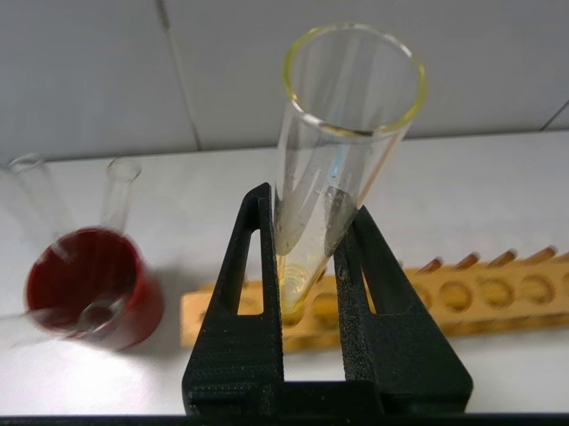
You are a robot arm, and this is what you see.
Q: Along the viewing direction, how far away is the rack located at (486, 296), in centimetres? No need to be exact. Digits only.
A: 28
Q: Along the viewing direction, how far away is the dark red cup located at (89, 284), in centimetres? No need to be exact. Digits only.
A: 31
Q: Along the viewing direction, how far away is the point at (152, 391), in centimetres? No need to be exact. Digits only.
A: 31
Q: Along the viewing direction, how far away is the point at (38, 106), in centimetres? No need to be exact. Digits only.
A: 35
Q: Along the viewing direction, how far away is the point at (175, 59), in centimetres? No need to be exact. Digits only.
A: 32
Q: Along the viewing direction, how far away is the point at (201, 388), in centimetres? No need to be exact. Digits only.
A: 7
